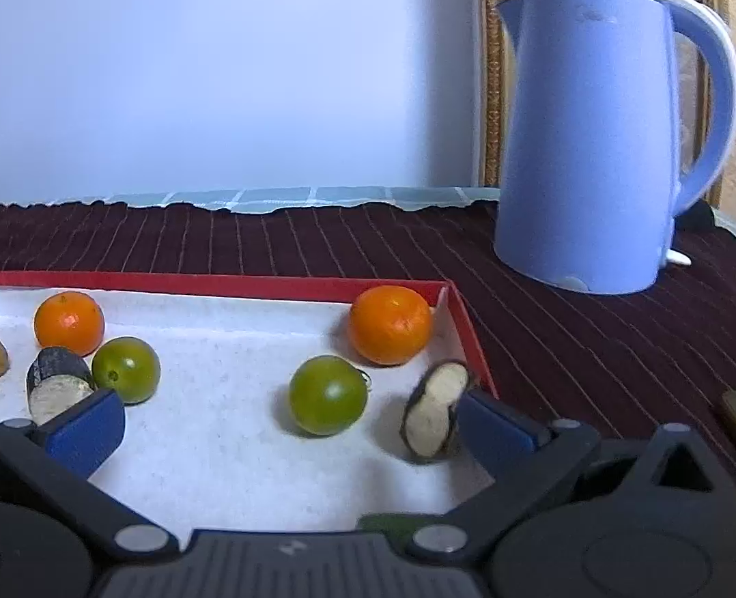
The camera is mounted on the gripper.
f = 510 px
the spot at pixel (391, 334) vs the spot at pixel (133, 39) closest:
The spot at pixel (391, 334)
the spot at pixel (599, 171) depth estimate:
32.2cm
the spot at pixel (328, 259) to the spot at pixel (391, 334) straight line:
16.2cm
the spot at pixel (485, 103) minus the spot at pixel (328, 259) depth:
25.5cm
